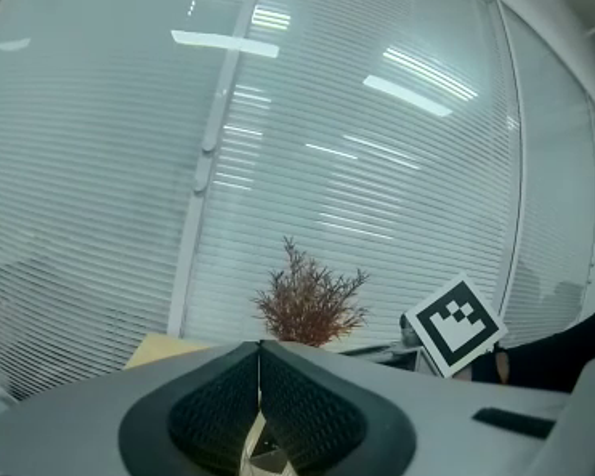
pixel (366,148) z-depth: 0.612 meters
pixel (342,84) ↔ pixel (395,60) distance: 0.219 meters
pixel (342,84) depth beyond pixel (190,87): 0.091 meters
